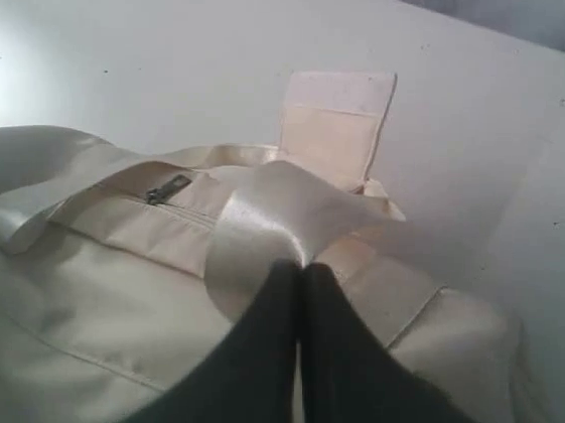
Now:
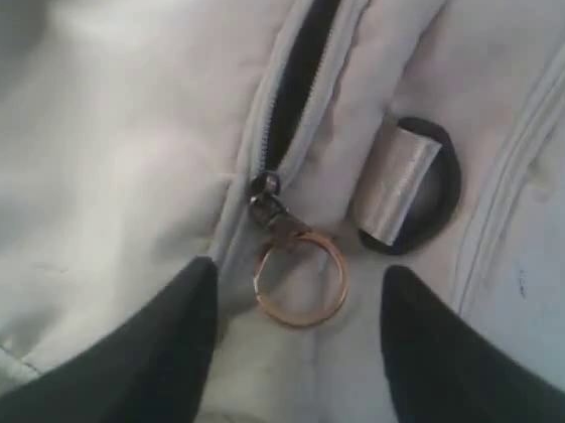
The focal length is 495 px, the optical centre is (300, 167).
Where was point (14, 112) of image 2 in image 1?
out of view
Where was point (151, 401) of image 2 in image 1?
on the gripper
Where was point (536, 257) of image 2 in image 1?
out of view
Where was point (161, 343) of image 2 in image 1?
on the gripper
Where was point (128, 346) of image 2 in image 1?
on the gripper
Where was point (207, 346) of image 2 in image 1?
on the gripper
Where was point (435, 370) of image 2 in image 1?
on the gripper
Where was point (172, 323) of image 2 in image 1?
on the gripper
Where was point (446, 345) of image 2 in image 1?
on the gripper
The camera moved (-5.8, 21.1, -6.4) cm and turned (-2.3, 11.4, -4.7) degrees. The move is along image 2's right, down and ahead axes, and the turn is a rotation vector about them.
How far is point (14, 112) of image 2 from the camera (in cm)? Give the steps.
Same point in image 1: out of view, so can't triangulate
Depth by eye ≈ 28.5 cm
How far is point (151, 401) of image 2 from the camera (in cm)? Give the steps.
Same point in image 1: it moves with the camera, so can't triangulate
Depth by eye ≈ 7.1 cm
